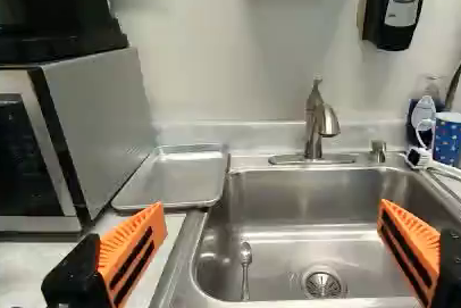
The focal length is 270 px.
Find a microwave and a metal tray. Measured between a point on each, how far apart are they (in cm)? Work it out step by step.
Microwave: pixel (45, 138), depth: about 41.8 cm
Metal tray: pixel (182, 175), depth: about 73.2 cm
Gap in the image plane: about 14.5 cm
Depth gap = 73.2 - 41.8 = 31.4 cm
Straight-line distance = sqrt(gap in the image plane^2 + depth gap^2) = sqrt(14.5^2 + 31.4^2) = 34.6 cm
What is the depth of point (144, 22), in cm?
74.3
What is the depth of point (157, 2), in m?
0.726
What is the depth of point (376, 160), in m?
0.808
